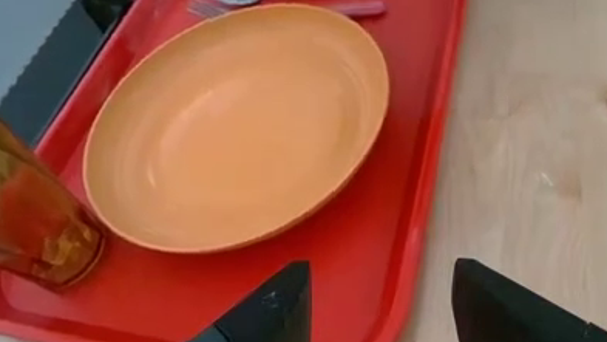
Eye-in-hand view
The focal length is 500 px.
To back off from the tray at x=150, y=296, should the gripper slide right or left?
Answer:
right
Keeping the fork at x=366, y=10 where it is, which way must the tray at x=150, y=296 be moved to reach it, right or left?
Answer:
right
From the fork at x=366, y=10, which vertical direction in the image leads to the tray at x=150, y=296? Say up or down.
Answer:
down
